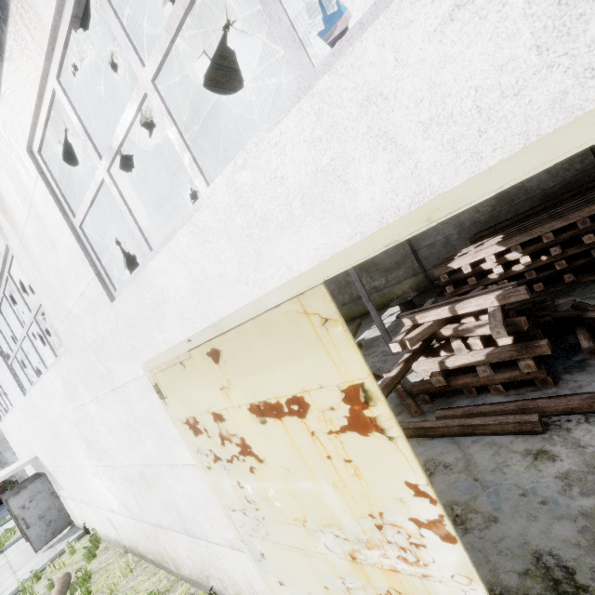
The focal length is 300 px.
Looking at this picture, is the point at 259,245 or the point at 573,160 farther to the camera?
the point at 573,160

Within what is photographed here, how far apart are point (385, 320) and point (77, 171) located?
1453cm

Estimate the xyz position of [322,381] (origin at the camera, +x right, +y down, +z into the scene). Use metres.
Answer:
(0.18, 0.61, 2.14)

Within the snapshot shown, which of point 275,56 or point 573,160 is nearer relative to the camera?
point 275,56

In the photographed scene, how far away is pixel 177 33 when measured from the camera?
2.01 meters

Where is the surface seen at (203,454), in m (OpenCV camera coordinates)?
(-1.12, 1.86, 3.54)

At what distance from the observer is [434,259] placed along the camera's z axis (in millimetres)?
16656

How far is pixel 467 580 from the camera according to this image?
2.01 metres

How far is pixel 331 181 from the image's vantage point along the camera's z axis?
1.68 meters

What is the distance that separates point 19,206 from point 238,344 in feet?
13.9

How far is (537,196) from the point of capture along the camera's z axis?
13477mm

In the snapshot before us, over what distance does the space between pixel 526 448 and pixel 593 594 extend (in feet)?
6.61

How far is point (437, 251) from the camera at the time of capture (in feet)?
53.9

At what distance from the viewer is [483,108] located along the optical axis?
1.23 meters

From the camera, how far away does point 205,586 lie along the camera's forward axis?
17.0 feet

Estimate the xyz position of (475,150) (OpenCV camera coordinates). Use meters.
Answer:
(0.77, -0.64, 1.29)

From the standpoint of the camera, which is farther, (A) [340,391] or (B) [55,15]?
(B) [55,15]

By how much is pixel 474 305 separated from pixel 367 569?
548 cm

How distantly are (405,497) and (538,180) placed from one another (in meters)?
16.4

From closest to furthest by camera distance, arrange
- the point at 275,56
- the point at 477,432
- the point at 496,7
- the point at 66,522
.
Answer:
the point at 496,7, the point at 477,432, the point at 275,56, the point at 66,522

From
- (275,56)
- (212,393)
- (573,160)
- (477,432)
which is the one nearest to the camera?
(212,393)

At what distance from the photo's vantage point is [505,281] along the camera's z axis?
9.73 m

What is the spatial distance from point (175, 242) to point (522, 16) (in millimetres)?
2483
